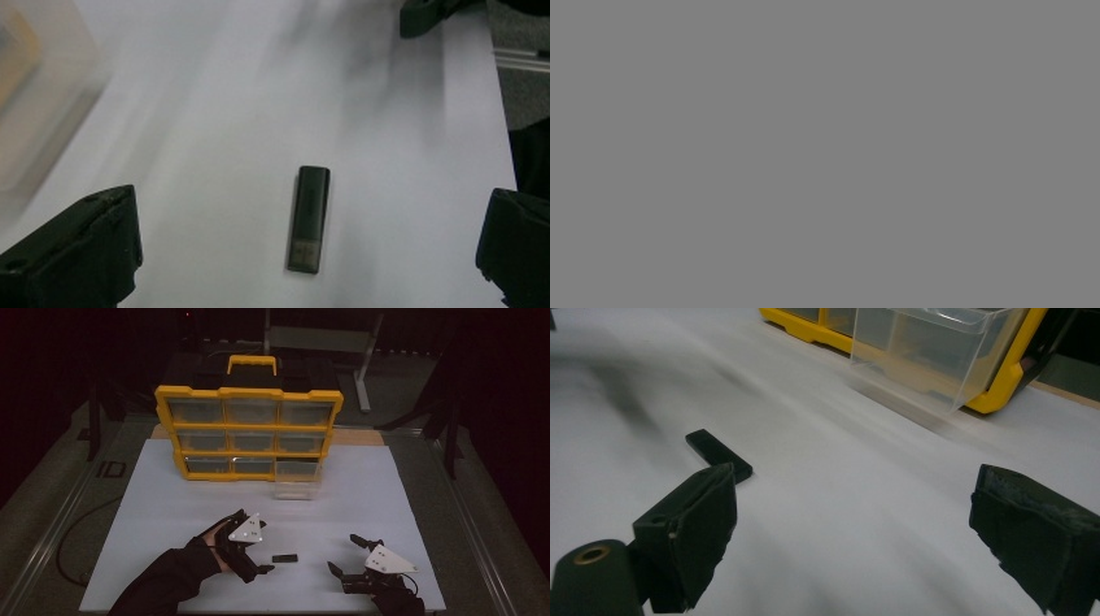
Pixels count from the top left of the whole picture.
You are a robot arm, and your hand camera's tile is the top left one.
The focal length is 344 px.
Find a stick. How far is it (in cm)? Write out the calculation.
Position in the image: (309, 218)
Opposite edges: (290, 217), (322, 221)
Span in the image = √((322 - 290)² + (221 - 217)²) = 32 px
True span ≈ 1.7 cm
Distance from the camera = focal length · true span / span in the image = 344 · 1.7 / 32 = 18.3 cm
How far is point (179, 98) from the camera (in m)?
0.248
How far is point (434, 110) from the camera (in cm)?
22.8
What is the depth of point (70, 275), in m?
0.064
